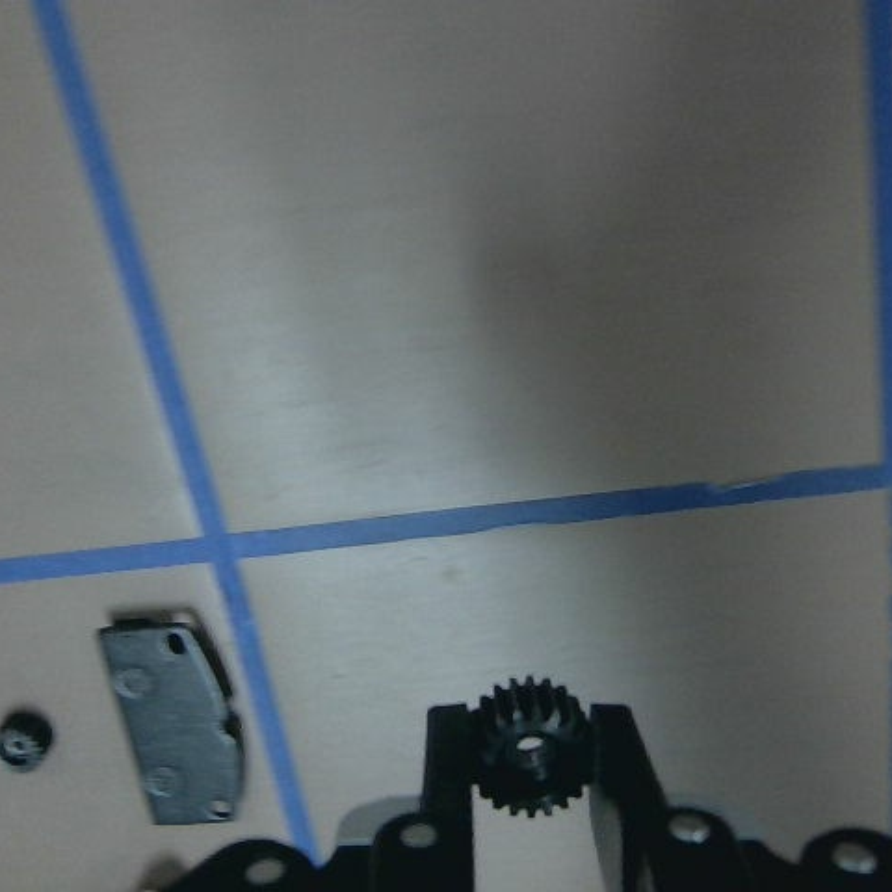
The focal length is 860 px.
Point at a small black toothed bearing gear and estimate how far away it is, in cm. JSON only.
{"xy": [21, 742], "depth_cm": 33.7}
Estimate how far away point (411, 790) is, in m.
0.347
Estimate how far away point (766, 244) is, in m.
0.271
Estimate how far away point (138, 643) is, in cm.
31.8
